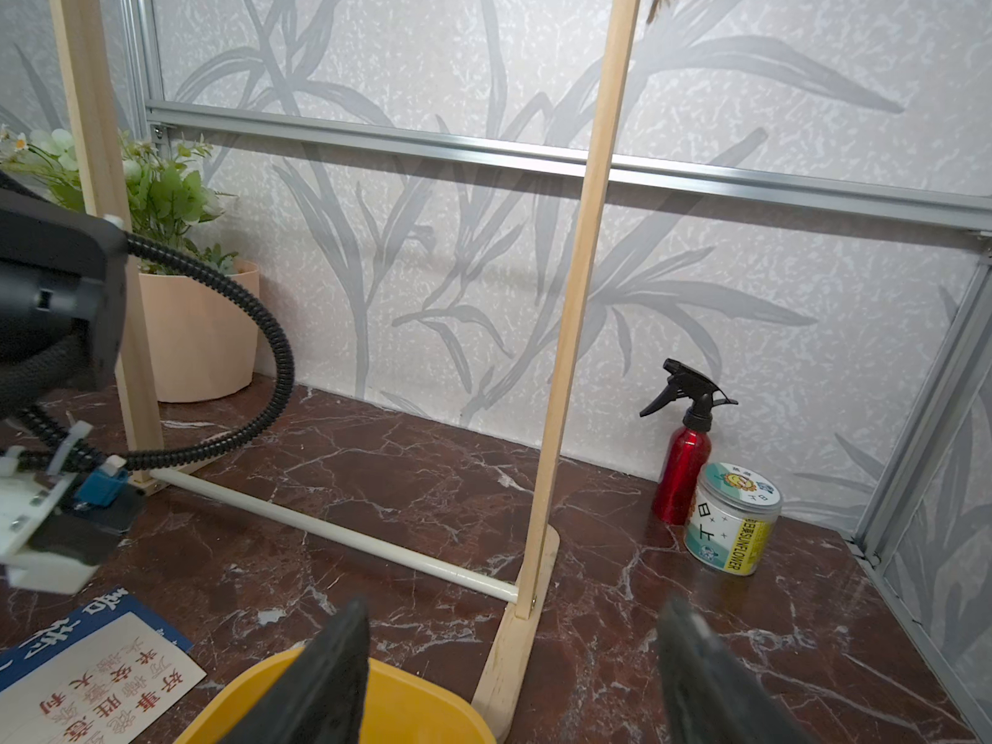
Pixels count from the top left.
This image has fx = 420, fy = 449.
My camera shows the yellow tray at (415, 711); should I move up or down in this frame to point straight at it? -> down
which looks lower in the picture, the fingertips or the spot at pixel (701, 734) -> the spot at pixel (701, 734)
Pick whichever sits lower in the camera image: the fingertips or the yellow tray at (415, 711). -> the yellow tray at (415, 711)
